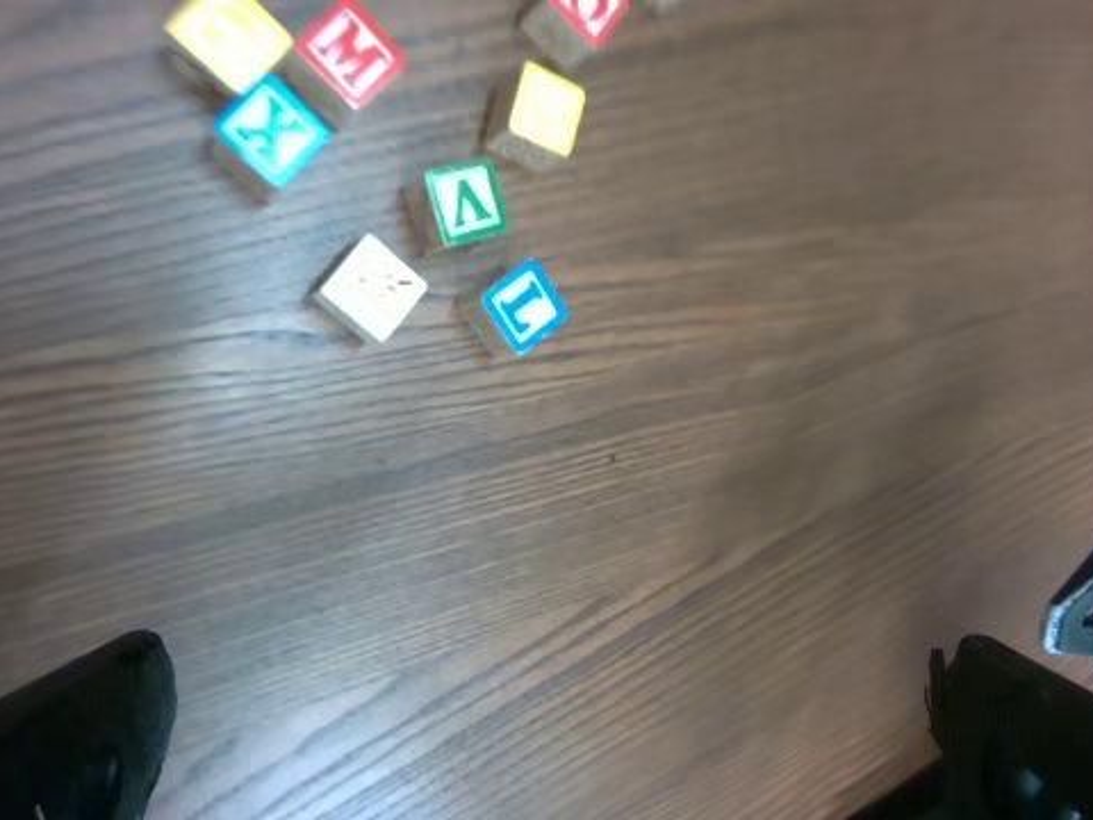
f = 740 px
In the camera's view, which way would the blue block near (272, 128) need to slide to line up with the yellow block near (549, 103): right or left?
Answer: right
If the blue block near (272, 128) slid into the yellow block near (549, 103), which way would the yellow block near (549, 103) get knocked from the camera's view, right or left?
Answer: right
